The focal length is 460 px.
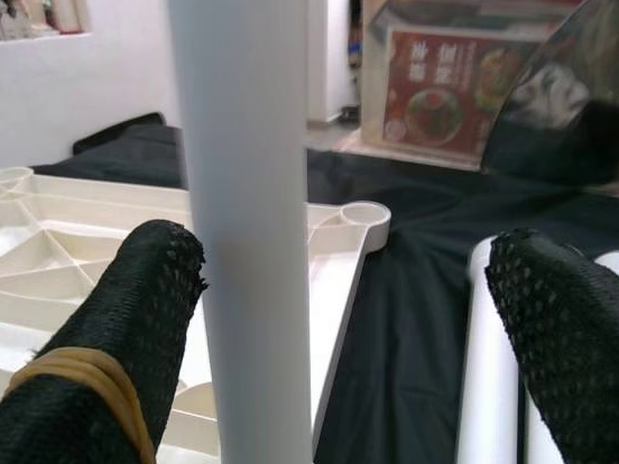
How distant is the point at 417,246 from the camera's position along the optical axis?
475mm

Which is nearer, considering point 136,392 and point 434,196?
point 136,392

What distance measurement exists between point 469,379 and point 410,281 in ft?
0.44

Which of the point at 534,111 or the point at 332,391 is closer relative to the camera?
the point at 332,391

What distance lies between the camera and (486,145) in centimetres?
63.5

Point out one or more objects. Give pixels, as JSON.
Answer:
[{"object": "rubber band", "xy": [79, 369]}]

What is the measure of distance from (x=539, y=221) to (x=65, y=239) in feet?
1.71

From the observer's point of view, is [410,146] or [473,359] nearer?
[473,359]

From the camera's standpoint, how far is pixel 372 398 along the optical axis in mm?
318

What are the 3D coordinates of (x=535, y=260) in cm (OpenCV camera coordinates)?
(4.2, 0.5, 8.3)

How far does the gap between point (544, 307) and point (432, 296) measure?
0.34 metres

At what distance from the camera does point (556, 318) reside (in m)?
0.07

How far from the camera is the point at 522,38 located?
22.79 inches

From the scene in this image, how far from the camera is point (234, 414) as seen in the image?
0.14m

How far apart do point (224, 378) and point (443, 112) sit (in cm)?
61.8

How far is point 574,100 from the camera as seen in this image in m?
0.58

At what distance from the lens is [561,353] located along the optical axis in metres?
0.07

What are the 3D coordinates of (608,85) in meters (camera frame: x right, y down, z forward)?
(0.372, -0.182, 0.558)
